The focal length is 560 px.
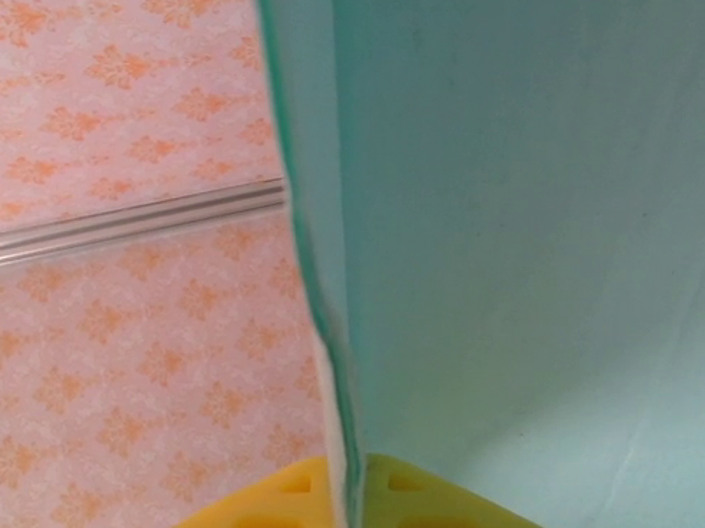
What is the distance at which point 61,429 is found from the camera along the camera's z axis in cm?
66.9

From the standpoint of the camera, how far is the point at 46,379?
0.683m

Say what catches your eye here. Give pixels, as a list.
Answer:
- box [580,221]

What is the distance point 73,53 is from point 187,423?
438 millimetres

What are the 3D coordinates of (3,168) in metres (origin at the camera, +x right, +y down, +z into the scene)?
(-0.360, -0.098, 0.578)

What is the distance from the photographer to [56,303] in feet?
2.338

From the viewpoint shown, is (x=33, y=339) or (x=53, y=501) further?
(x=33, y=339)

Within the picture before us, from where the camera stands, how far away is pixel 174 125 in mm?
591

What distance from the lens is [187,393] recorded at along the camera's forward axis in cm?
70.4

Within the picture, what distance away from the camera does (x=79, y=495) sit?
65.0 centimetres

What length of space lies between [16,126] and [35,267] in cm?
25.7

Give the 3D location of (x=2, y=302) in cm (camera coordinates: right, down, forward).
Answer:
(-44.1, 4.8, 70.3)

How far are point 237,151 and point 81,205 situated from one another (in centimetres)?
21.1

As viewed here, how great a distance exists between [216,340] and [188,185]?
0.667ft

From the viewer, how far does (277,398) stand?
719mm

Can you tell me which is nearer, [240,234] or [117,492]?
[117,492]

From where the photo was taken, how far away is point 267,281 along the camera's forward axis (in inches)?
30.08

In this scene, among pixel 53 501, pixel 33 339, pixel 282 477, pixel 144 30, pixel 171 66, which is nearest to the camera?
pixel 282 477
